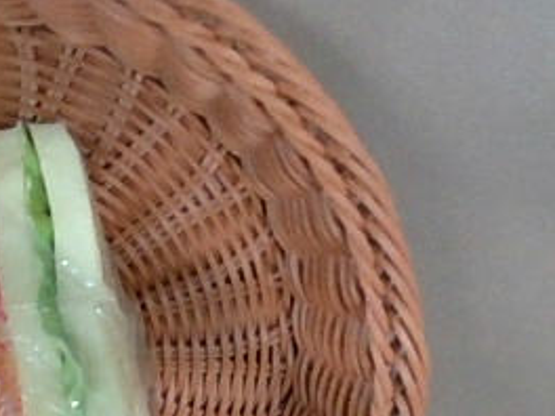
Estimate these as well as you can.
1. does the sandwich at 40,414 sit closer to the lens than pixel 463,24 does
Yes
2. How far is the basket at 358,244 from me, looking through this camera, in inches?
9 in
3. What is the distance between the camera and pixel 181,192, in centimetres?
26 cm
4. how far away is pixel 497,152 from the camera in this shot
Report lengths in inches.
11 in
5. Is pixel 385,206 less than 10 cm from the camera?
No
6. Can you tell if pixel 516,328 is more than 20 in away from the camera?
No
